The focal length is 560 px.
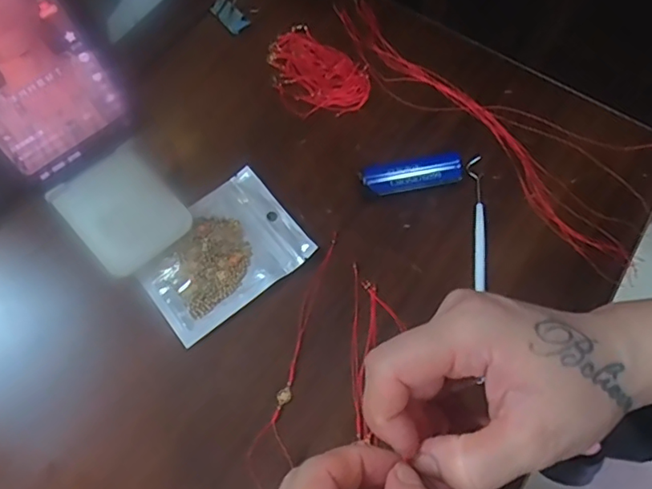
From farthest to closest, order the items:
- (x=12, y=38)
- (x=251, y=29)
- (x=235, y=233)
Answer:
1. (x=251, y=29)
2. (x=235, y=233)
3. (x=12, y=38)

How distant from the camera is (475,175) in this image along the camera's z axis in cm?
41.0

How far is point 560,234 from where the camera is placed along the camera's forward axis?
39.7 centimetres

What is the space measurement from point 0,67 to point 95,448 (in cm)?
22.2

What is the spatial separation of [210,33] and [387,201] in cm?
20.9

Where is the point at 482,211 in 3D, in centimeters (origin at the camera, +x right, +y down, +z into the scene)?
(11.1, -2.4, 39.8)

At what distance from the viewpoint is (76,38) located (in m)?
0.320

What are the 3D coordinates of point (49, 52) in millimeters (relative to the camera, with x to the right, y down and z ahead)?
(-154, -107, 314)

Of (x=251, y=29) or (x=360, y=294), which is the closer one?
(x=360, y=294)

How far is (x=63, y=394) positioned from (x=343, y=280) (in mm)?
188

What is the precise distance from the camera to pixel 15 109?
1.028ft

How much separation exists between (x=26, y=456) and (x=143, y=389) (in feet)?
0.242

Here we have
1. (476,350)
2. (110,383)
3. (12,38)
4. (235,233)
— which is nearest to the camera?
(476,350)

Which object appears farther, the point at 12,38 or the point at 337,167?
the point at 337,167

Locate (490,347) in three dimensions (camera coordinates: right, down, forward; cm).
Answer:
(6.5, 4.1, 22.3)

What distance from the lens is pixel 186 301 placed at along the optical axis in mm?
367

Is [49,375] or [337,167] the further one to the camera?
[337,167]

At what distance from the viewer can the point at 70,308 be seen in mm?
366

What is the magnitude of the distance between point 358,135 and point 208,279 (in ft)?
0.511

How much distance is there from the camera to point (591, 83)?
0.708 m

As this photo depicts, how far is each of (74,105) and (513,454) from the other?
295 millimetres

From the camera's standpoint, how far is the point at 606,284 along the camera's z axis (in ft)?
1.254

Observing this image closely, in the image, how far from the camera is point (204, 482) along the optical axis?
32.6 centimetres
